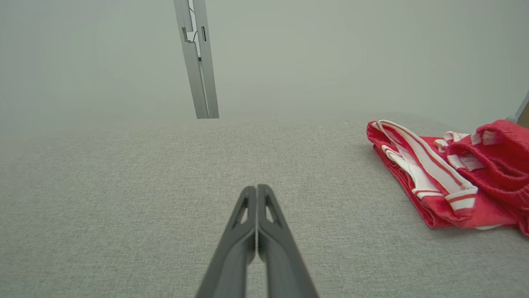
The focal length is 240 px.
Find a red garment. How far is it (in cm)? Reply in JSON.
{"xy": [452, 204], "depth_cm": 20.9}
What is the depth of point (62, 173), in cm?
32.0
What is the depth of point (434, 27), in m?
0.602
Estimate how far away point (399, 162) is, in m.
0.272
